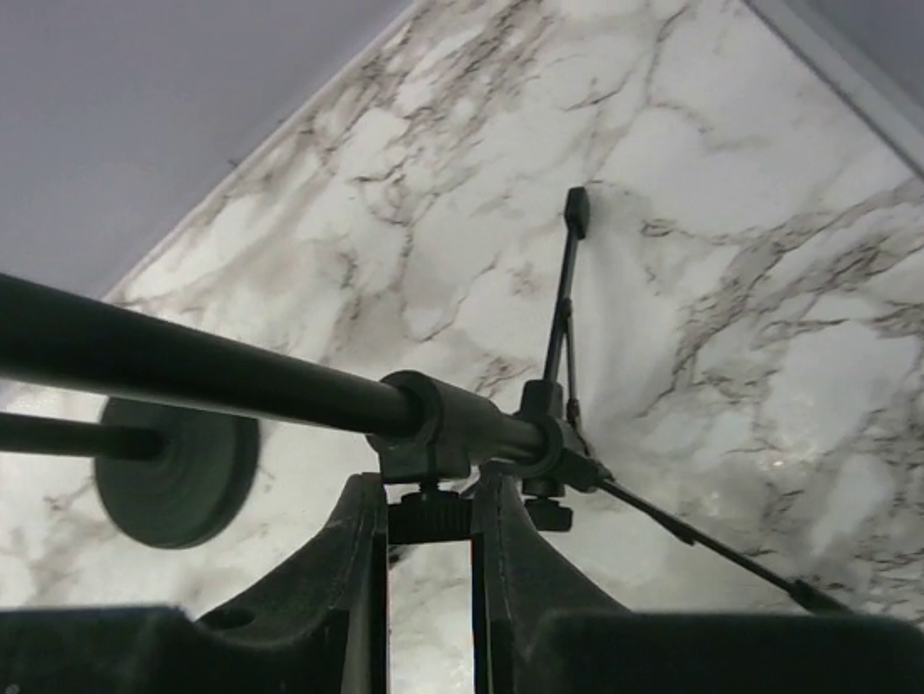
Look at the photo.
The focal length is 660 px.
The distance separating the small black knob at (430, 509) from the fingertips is 13 mm.
